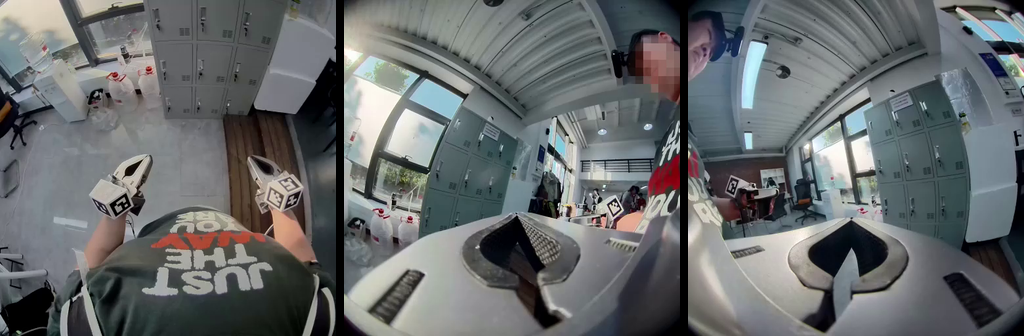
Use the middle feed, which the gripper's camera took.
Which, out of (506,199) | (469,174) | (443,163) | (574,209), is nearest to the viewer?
(443,163)

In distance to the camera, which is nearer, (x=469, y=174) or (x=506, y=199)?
(x=469, y=174)

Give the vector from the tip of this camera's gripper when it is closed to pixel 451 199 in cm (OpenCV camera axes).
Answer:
(-61.2, 26.6, 76.7)

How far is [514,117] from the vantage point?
204.8 cm

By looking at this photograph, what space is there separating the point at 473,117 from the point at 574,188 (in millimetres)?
6132

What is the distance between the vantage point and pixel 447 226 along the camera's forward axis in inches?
32.62

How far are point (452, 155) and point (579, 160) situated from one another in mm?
6989

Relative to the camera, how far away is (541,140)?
2.752m

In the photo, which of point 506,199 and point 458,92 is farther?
point 458,92

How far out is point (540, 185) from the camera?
8.926 feet

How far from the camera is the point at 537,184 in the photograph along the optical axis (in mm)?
2656

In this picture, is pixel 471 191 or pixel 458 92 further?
pixel 458 92

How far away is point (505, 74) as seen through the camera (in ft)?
4.502

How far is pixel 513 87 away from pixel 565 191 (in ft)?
16.314

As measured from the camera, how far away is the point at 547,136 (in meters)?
2.965

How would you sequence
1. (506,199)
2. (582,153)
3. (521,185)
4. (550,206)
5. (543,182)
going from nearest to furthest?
(506,199)
(521,185)
(550,206)
(543,182)
(582,153)

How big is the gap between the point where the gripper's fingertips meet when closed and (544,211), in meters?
1.774

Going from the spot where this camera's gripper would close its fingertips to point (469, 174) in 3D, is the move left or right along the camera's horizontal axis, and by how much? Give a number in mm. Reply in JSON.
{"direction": "left", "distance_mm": 459}

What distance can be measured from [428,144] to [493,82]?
1.566m

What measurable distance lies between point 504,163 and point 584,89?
68.59 inches

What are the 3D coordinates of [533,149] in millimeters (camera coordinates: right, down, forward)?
(567, -485, 2501)

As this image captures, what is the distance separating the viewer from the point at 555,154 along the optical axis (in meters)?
3.956

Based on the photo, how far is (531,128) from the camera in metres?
2.452

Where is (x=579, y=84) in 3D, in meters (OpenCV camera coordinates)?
(1.087, -1.360, 1.124)

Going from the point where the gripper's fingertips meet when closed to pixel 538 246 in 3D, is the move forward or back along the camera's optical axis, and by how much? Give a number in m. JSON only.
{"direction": "back", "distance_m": 0.038}

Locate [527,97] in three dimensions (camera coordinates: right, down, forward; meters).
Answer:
(0.311, -1.462, 1.760)

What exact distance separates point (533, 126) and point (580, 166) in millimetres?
5211
